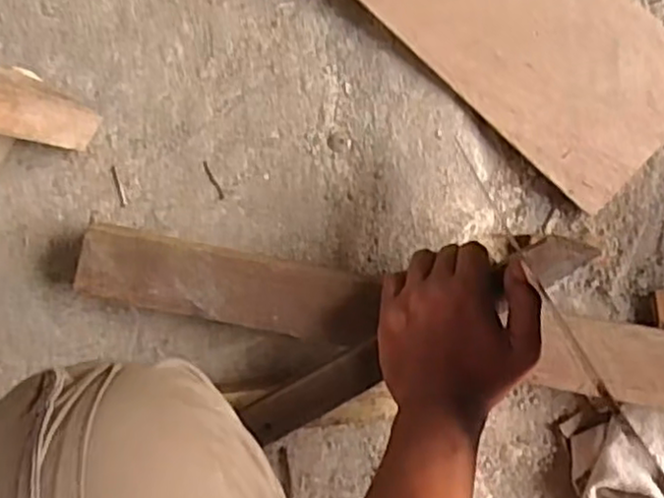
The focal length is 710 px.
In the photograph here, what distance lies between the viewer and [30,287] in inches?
22.60

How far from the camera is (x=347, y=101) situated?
1.790ft

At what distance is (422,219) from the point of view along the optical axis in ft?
1.767

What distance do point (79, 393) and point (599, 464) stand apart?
392 mm

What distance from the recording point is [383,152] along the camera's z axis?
1.779 feet

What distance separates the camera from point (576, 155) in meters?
0.525

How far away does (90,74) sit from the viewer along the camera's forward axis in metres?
0.568

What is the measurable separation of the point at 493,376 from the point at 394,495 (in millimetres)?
110

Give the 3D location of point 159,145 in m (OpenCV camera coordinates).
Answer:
(-0.133, -0.080, 0.563)

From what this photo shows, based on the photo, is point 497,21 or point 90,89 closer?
point 497,21

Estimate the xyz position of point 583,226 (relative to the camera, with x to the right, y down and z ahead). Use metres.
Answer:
(0.194, -0.017, 0.541)

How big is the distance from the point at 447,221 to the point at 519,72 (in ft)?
0.397

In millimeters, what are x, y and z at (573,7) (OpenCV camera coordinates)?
(175, -173, 512)

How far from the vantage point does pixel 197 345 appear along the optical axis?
55.8 centimetres

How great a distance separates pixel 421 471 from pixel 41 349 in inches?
13.68

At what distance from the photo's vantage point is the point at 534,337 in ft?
1.448

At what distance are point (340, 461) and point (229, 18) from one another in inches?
13.84

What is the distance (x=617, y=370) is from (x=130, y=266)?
1.158 feet

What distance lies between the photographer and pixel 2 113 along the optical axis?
0.443m
